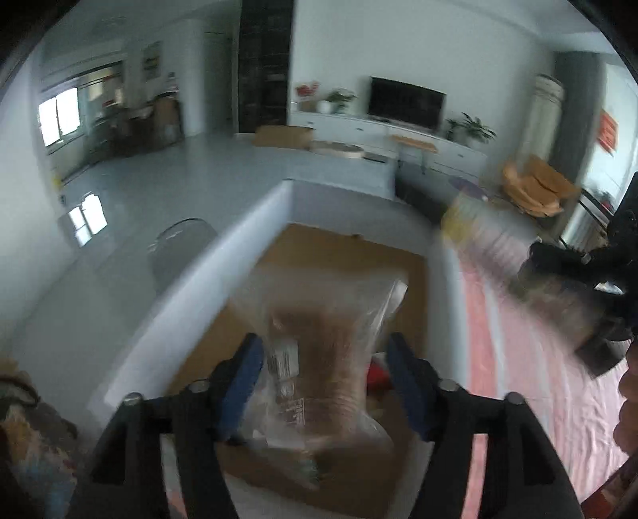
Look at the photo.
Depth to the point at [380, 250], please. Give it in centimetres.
44.4 cm
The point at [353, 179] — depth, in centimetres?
208.4 cm
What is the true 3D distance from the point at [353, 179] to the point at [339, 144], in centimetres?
84.0 cm
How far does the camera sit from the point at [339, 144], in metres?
2.588 m
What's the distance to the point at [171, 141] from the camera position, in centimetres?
294.9 cm
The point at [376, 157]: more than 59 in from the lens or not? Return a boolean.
True
